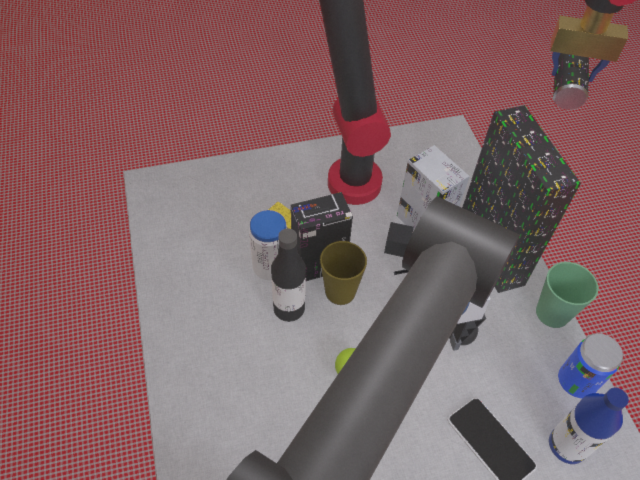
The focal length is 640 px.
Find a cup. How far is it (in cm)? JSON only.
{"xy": [569, 289], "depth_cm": 120.1}
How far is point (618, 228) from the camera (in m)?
2.539
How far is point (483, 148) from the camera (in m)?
1.166
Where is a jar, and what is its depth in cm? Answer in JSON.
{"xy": [265, 241], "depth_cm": 114.2}
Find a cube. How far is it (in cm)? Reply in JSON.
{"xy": [398, 239], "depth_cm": 125.7}
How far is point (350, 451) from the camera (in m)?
0.560
